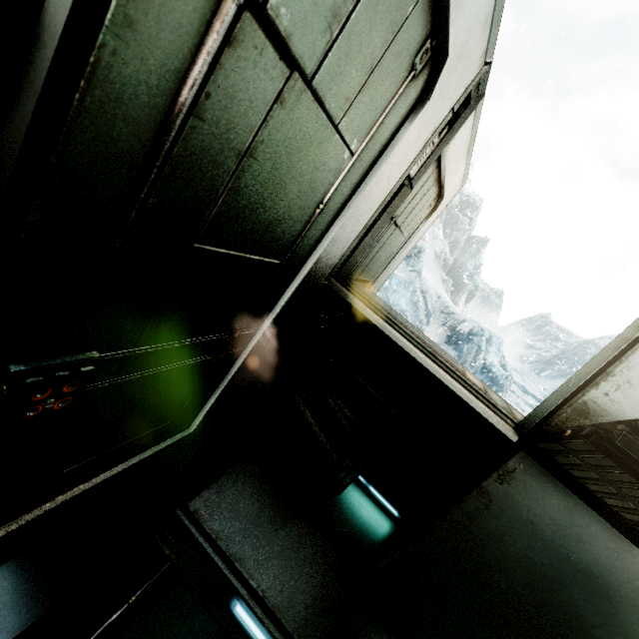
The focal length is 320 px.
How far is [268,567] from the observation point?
175 cm

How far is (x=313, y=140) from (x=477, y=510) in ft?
6.35

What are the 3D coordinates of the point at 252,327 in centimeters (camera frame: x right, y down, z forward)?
(-33, 4, 158)

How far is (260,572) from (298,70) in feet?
7.12

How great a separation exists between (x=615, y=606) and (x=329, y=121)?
246 cm

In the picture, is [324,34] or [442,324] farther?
[442,324]

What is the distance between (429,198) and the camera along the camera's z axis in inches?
102

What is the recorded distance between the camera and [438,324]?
2795 cm

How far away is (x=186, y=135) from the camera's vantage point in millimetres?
637

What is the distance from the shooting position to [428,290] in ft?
93.9

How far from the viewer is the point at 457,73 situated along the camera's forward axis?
1.33 metres

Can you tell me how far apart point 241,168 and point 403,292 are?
2329 centimetres

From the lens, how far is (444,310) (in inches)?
1143

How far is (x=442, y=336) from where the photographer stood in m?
27.8

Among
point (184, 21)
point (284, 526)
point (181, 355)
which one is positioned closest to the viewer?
point (184, 21)

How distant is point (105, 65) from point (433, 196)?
2597 millimetres

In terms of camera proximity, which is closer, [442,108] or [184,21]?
[184,21]

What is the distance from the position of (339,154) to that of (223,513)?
1944 mm

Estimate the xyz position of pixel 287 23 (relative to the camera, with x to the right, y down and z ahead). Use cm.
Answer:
(-6, -59, 64)

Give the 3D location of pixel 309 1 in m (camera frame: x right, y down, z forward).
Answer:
(-0.02, -0.64, 0.64)

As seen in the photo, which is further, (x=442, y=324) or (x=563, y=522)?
(x=442, y=324)

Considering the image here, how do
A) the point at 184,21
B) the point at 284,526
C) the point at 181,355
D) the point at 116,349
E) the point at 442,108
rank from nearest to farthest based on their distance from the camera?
the point at 184,21, the point at 116,349, the point at 181,355, the point at 442,108, the point at 284,526

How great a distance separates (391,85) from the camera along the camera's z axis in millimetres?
1072
